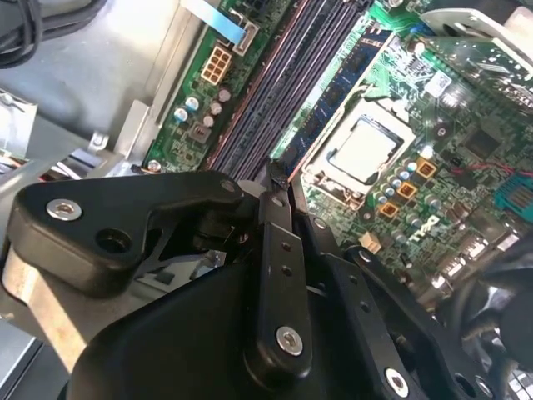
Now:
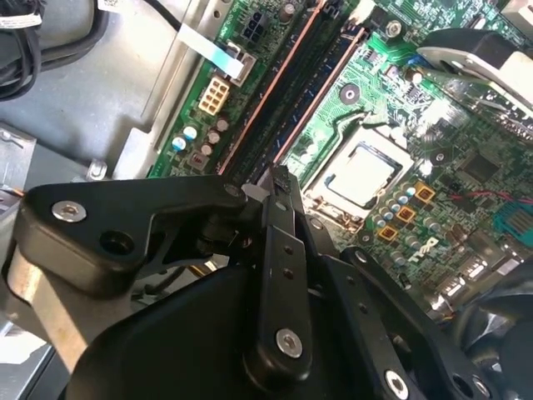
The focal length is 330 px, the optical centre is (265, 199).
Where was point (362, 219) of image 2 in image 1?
[363, 195]
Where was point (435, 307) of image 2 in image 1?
[436, 285]
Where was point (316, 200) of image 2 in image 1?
[318, 175]
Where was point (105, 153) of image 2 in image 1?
[107, 126]
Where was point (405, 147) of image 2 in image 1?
[406, 121]
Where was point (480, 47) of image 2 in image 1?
[484, 4]
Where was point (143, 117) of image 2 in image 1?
[146, 89]
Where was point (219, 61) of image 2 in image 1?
[222, 28]
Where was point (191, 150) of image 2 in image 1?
[193, 122]
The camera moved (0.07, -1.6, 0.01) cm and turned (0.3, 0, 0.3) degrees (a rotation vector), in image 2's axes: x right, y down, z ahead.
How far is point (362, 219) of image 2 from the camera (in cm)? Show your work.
Same point in image 1: (363, 195)
Lens distortion: small
Corrected for the turn = (363, 195) rotated by (-0.3, 0, -0.3) degrees = (363, 196)
Shift in y = 196 - 219 = -23 px
Pixels from centre = 196 - 199 = -3 px
Depth = (focal length * move down - pixels from centre * move ahead) / shift = (330 * (-1.6) - (-3) * 0.01) / (-23) = (-528 - (-0.03)) / (-23) = -527.97 / (-23) = 23.0 cm
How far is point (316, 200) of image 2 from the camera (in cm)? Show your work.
Same point in image 1: (318, 175)
Lens distortion: small
Corrected for the turn = (318, 175) rotated by (-0.3, 0, -0.3) degrees = (318, 176)
Shift in y = 176 - 200 = -24 px
Pixels from centre = 176 - 199 = -23 px
Depth = (focal length * move down - pixels from centre * move ahead) / shift = (330 * (-1.6) - (-23) * 0.01) / (-24) = (-528 - (-0.23)) / (-24) = -527.77 / (-24) = 22.0 cm
